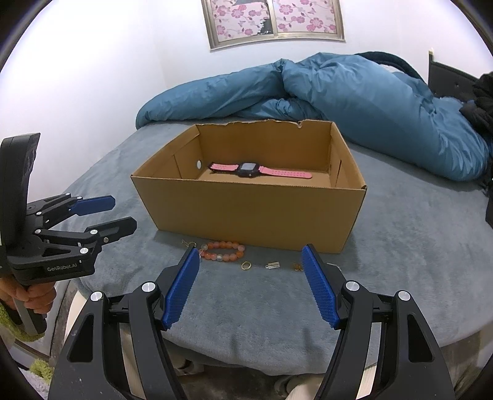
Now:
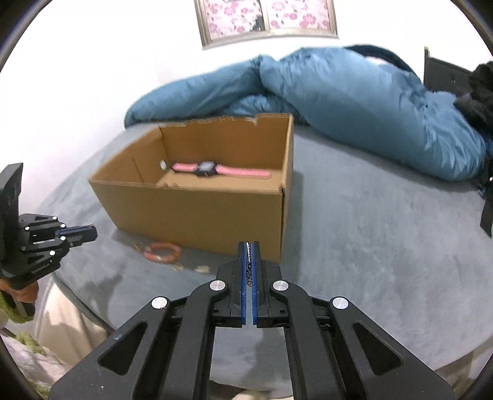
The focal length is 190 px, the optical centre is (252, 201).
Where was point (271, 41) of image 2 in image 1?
[279, 44]
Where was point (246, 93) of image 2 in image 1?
[268, 96]
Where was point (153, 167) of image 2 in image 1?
[191, 166]
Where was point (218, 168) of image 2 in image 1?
[260, 168]
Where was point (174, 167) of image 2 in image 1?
[212, 166]
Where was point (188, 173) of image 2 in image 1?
[228, 173]
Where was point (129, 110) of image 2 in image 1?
[140, 109]
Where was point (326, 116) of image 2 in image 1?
[353, 122]
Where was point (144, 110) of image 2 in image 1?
[160, 110]
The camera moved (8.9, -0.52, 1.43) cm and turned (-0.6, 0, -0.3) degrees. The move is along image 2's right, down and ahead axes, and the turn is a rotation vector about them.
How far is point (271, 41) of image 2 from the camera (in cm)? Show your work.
Same point in image 1: (279, 44)
Lens distortion: too large to triangulate
Depth by eye ≈ 133.4 cm
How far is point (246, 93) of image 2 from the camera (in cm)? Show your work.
Same point in image 1: (268, 96)
Lens distortion: too large to triangulate
Depth by eye ≈ 66.2 cm
